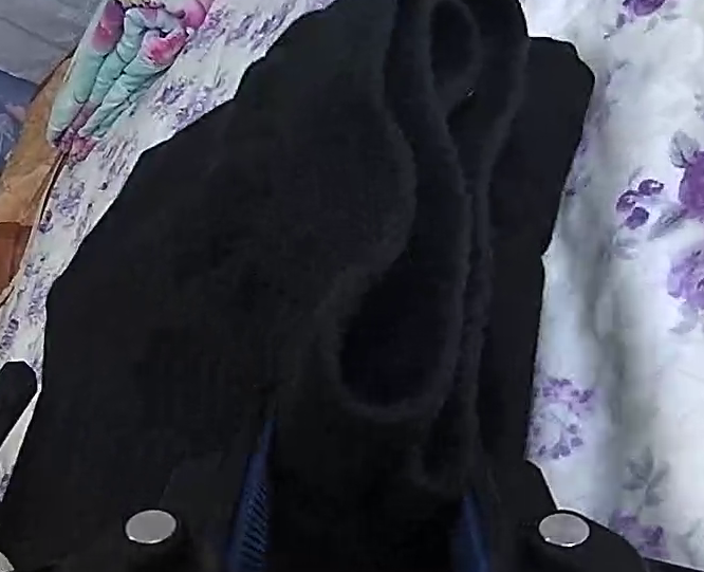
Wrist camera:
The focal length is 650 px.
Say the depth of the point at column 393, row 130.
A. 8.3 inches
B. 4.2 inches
B
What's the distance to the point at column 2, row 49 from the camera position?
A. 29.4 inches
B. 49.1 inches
B
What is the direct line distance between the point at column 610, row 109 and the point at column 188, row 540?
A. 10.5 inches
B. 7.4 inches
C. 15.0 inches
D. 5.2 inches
D
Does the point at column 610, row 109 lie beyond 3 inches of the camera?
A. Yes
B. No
A
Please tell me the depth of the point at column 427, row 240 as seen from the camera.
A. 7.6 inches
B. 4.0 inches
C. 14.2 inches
B
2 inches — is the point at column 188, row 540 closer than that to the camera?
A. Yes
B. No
B
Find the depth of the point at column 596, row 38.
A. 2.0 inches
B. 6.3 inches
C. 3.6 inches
B
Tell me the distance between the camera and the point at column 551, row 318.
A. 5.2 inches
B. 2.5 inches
A
